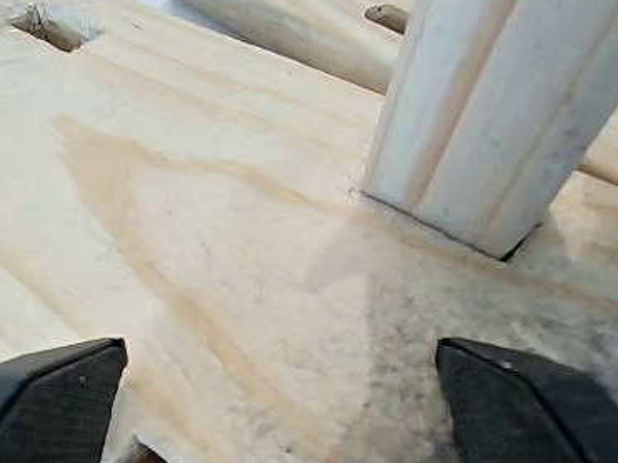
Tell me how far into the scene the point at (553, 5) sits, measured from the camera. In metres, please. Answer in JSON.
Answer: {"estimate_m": 0.091}
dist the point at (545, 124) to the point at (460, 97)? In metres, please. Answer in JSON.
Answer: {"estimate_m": 0.016}
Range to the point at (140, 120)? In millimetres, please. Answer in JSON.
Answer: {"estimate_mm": 149}
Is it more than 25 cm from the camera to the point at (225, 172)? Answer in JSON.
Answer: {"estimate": false}
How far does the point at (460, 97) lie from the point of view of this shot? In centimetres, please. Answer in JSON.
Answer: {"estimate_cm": 10.5}
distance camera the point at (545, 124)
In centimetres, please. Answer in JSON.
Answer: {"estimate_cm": 10.0}
